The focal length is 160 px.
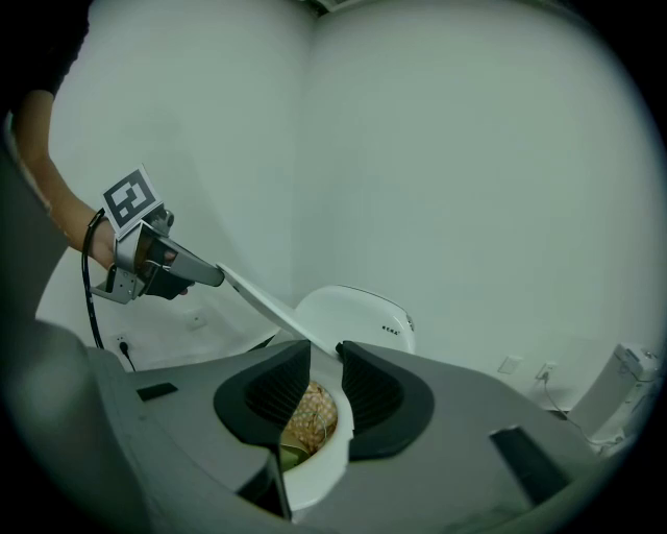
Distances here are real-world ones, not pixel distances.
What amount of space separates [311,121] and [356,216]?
0.609 m

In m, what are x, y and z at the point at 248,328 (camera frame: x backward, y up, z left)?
(-0.735, -0.327, 0.445)

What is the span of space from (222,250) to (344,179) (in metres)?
0.619

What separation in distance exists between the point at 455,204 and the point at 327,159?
1.948 ft

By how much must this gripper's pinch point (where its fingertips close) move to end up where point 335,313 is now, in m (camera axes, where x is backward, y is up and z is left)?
(-0.340, -0.086, -0.012)

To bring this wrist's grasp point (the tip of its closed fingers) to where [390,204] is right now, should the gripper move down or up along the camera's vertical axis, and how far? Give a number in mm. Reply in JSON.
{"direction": "up", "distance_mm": 293}

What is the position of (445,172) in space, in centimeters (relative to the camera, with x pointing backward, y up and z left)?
(-43.6, 33.0, -39.6)

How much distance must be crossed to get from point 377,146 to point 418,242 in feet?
1.399

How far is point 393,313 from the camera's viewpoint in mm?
374

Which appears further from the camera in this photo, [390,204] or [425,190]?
[390,204]

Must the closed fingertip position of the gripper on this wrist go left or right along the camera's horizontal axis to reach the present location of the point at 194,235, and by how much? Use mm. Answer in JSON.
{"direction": "left", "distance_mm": 521}

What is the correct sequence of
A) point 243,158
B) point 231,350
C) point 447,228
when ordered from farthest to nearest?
point 231,350
point 243,158
point 447,228

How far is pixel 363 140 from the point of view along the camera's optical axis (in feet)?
1.859

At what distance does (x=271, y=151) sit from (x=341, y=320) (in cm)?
82.7

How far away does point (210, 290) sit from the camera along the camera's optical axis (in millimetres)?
559

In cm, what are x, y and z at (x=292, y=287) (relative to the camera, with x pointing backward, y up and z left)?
(-97.8, -13.7, 26.1)

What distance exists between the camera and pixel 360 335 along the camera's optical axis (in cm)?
40.4

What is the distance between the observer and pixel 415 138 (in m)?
0.457

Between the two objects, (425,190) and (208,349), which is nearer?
(425,190)

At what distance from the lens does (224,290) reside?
2.021 feet

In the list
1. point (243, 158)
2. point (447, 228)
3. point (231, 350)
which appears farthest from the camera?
point (231, 350)

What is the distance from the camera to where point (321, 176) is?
2.340ft

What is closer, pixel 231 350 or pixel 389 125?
pixel 389 125

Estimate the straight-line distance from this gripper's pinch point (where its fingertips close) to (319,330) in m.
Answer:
0.386

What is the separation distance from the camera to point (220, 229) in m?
0.562

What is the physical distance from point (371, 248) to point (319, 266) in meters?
0.302

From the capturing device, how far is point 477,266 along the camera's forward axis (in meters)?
0.434
